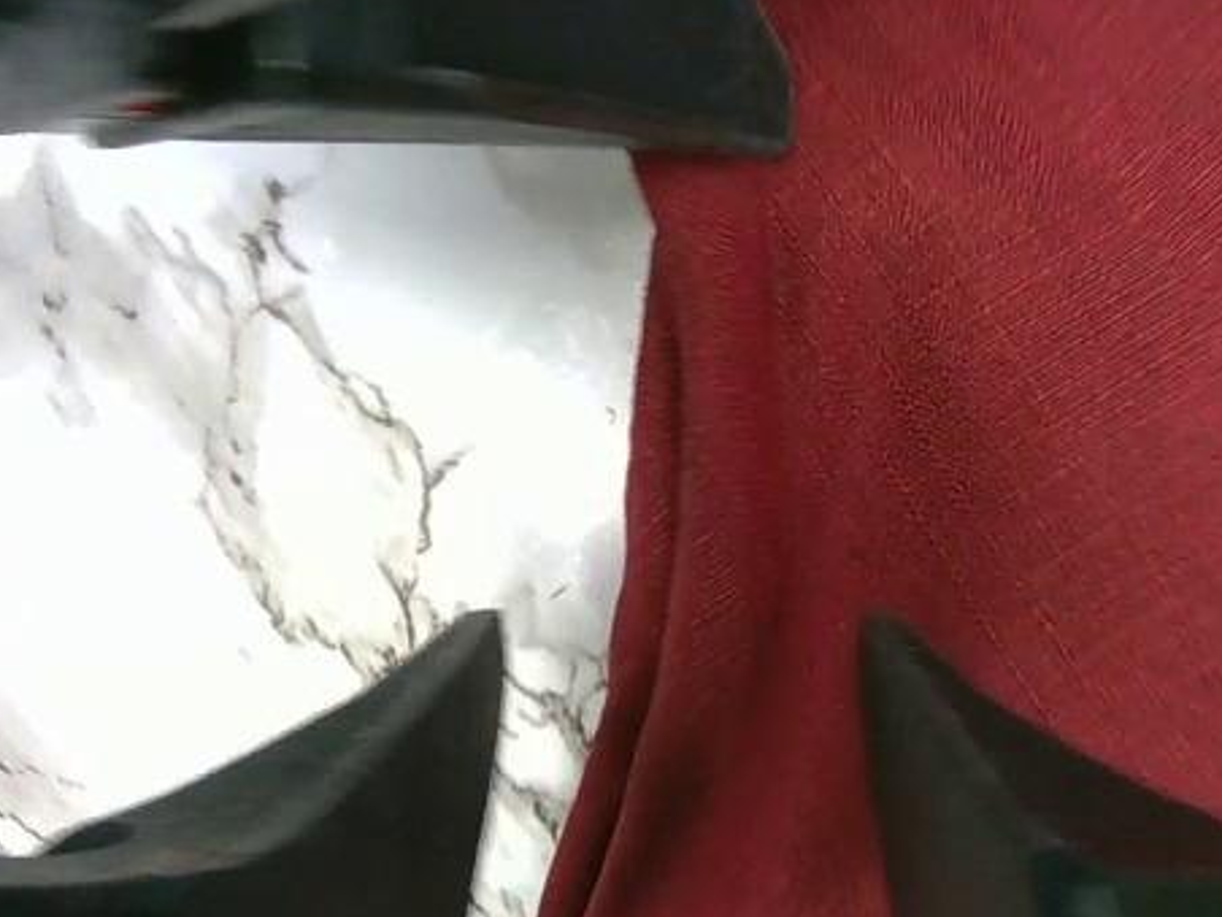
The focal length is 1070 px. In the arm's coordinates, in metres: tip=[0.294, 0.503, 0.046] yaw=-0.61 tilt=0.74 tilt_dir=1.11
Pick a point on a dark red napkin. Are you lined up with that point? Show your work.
Dark red napkin: pixel (1131, 350)
Going straight down, the gripper lands at: (696, 610)
Offset right in the image: about 0.065 m
Offset up in the image: about 0.039 m
Image right, in the arm's axes = (cos(yaw), sin(yaw)) = (cos(-0.61), sin(-0.61)) = (0.820, -0.573)
Image up, in the arm's axes = (-sin(yaw), cos(yaw)) = (0.573, 0.820)
Move = offset right * image right + offset up * image up = 0.065 * (0.820, -0.573) + 0.039 * (0.573, 0.820) = (0.076, -0.005) m
New position = tip + move = (0.294, 0.503) + (0.076, -0.005) = (0.370, 0.498) m
Distance to move = sqrt(0.076^2 + (-0.005)^2) = 0.076 m
Lined up (within 0.02 m)? 0.076 >= 0.02, so no
